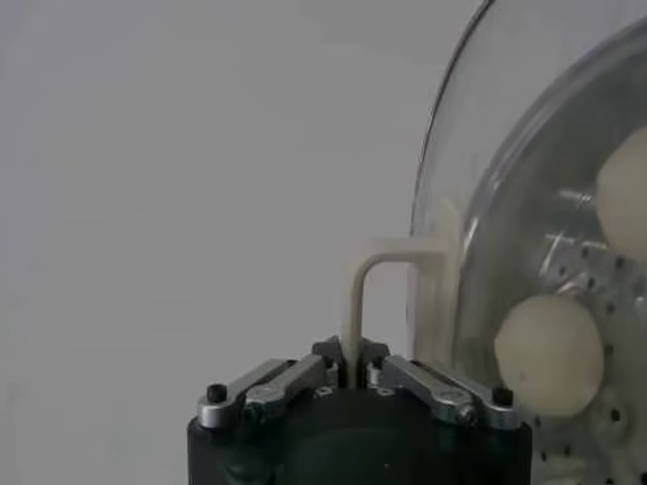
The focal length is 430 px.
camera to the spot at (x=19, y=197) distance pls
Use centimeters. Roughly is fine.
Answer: 47 centimeters
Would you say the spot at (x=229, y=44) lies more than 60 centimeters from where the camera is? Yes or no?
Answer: No
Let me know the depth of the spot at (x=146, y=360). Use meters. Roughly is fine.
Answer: 0.51 meters
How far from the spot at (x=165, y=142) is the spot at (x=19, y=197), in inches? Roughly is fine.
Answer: 7 inches
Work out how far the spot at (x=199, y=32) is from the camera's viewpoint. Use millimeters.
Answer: 457 millimeters
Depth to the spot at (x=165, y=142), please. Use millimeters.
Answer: 473 millimeters
